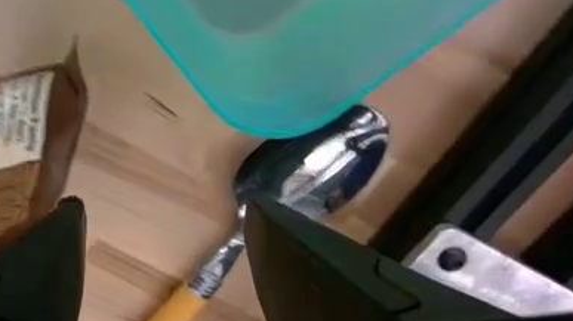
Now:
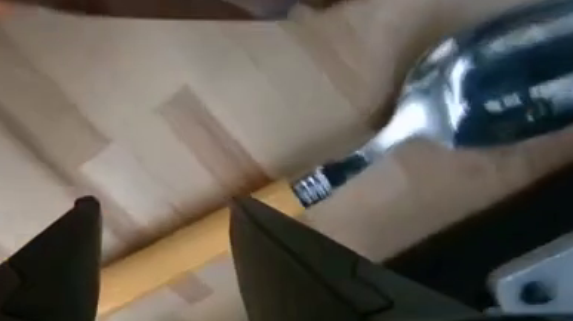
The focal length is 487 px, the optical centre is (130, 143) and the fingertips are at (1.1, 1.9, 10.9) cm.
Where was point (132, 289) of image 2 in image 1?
out of view
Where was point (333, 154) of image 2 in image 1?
[213, 254]
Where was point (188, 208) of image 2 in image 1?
[136, 315]
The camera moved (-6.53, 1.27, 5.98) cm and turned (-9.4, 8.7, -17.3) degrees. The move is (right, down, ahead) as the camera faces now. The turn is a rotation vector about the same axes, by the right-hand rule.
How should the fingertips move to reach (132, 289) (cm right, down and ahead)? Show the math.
In image 1: out of view, so can't triangulate
Depth by eye: about 16.6 cm
Right of the camera = (x - centre x) * depth / focal length = (132 - 130) * 16.6 / 487 = 0.1 cm
Down from the camera = (y - centre y) * depth / focal length = (289 - 143) * 16.6 / 487 = 5.0 cm
Offset = (right, down, depth) - fingertips = (0.1, 5.0, 16.6) - (1.1, 1.9, 10.9) = (-1.0, 3.1, 5.7) cm
Would closing now pinch that exact spot? no
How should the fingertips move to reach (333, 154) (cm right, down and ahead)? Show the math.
In image 1: (213, 254)
Lens distortion: small
With the camera's turn undone = (213, 254) rotated by (9.4, -8.7, 17.3) degrees = (114, 181)
Parallax in x = 114 - 333 = -219 px
Pixels from centre = 114 - 130 = -16 px
Depth = (focal length * move right - pixels from centre * move ahead) / parallax = (487 * (-6.53) - (-16) * 5.98) / (-219) = (-3180.11 - (-95.68)) / (-219) = -3084.43 / (-219) = 14.1 cm
Right of the camera = (x - centre x) * depth / focal length = (333 - 130) * 14.1 / 487 = 5.9 cm
Down from the camera = (y - centre y) * depth / focal length = (154 - 143) * 14.1 / 487 = 0.3 cm
Offset = (right, down, depth) - fingertips = (5.9, 0.3, 14.1) - (1.1, 1.9, 10.9) = (4.8, -1.6, 3.2) cm
Would closing now pinch that exact spot? no
